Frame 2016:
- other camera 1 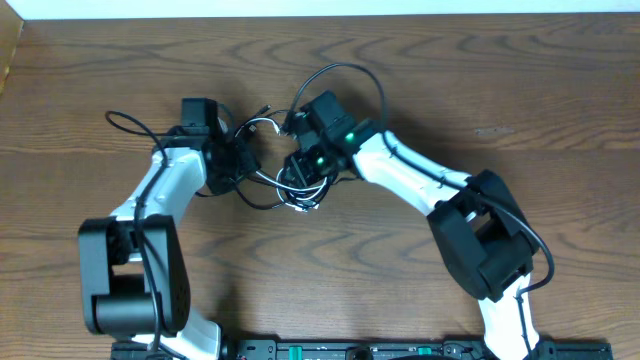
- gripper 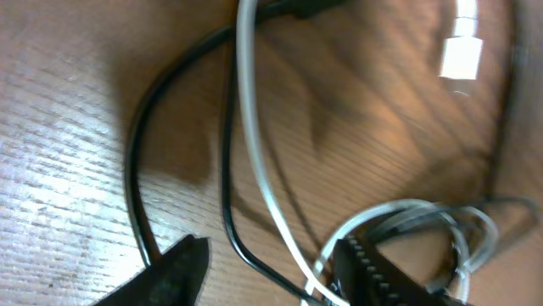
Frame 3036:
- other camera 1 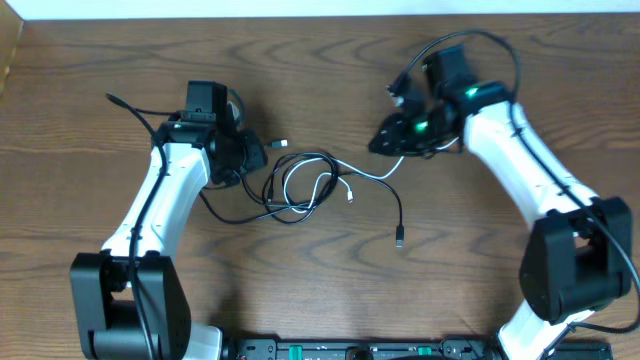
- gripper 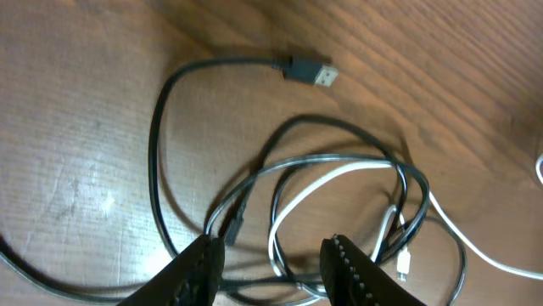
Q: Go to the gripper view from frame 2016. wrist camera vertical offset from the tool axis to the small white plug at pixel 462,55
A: In gripper coordinates, the vertical delta from the gripper's pointing axis to the small white plug at pixel 462,55 is 0.055 m up.
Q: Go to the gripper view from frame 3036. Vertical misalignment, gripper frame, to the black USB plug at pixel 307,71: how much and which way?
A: According to the wrist camera, the black USB plug at pixel 307,71 sits relative to the claw's center line at 0.041 m up.
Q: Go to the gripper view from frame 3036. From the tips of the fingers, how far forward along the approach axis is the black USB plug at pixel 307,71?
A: The axial distance from the jaws to the black USB plug at pixel 307,71 is 0.110 m.
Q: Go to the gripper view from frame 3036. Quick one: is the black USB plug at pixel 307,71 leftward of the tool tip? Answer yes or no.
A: no
